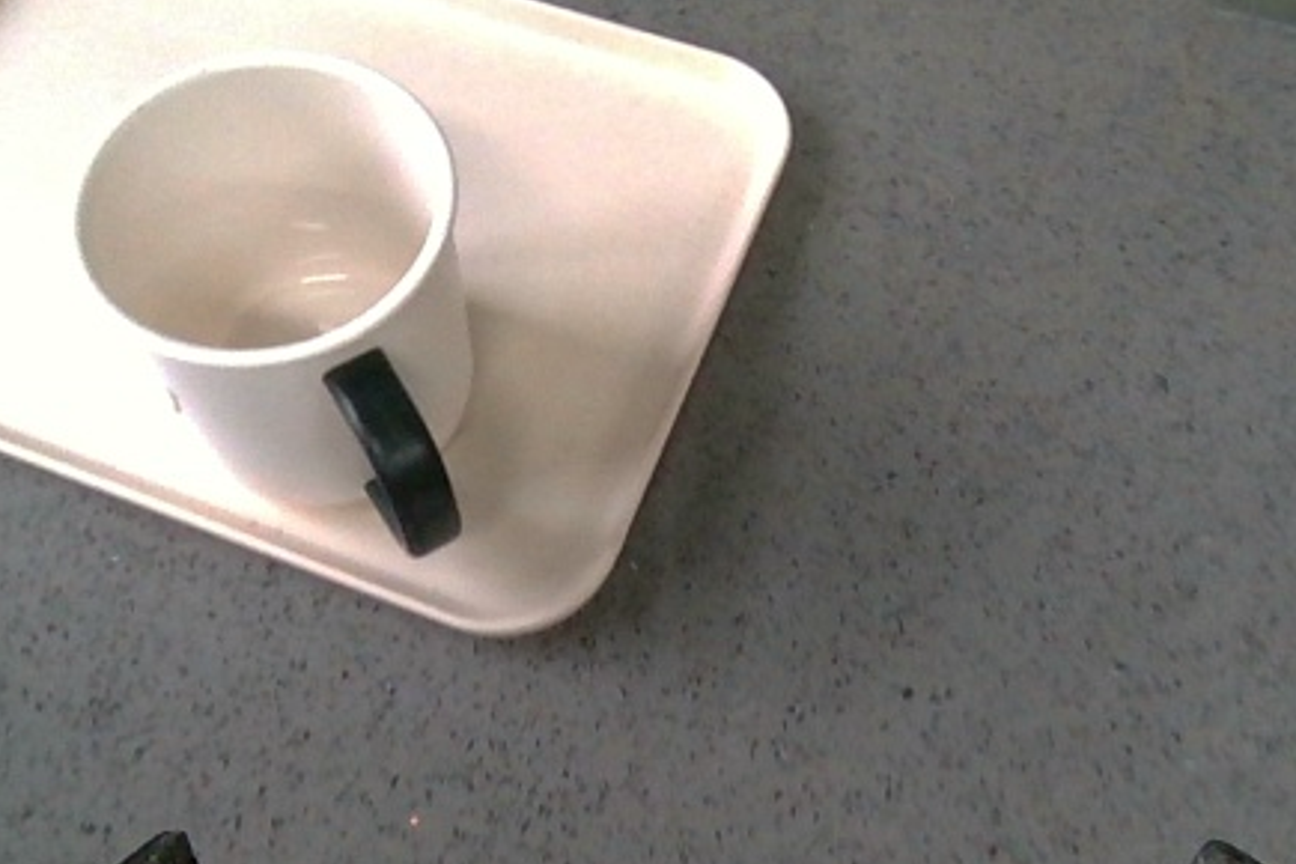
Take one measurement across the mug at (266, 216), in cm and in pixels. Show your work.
Physical size: about 11.3 cm
Edge pixels: (252, 63), (294, 499)
Size in the image = sqrt((294 - 252)^2 + (499 - 63)^2) = 438 px
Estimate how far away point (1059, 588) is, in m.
0.340
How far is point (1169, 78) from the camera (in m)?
0.415
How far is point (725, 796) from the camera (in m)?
0.317
